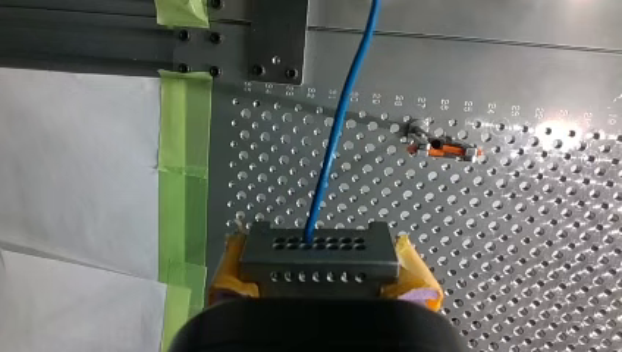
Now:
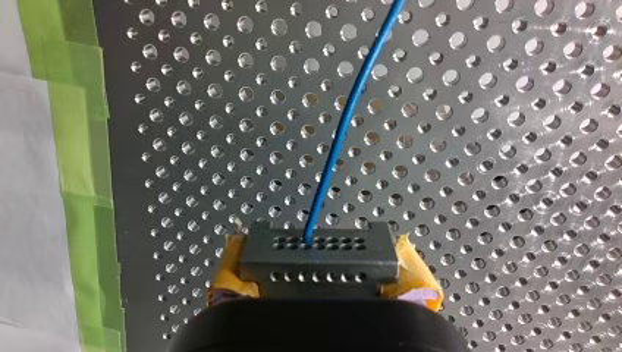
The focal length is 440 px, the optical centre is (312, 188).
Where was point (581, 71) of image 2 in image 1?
[488, 297]
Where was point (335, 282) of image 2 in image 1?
moved
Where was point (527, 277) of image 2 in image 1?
out of view
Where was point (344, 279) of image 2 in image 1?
moved
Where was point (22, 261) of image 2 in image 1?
out of view
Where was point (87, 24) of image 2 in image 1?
[200, 254]
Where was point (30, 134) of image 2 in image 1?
[146, 314]
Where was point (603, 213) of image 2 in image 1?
out of view
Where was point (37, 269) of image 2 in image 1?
out of view
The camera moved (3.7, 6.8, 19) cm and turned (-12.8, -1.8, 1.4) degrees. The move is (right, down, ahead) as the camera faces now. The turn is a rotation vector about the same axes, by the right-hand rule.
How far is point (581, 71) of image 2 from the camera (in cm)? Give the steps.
Match in image 1: (488, 297)
Lens distortion: small
Without the rotation = (488, 297) rotated by (12.8, 1.8, -1.4) degrees = (500, 193)
Disparity in y = 193 − 71 = 122 px
Pixels from centre = 193 − 188 = 5 px
Depth = (focal length × move down − pixels from centre × move ahead) ÷ disparity = (440 × 6.8 − 5 × 19) ÷ 122 = (2992 − 95) ÷ 122 = 2897 ÷ 122 = 23.7 cm
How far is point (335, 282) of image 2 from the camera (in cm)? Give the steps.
Match in image 1: it moved, so can't triangulate
Depth ≈ 11.5 cm
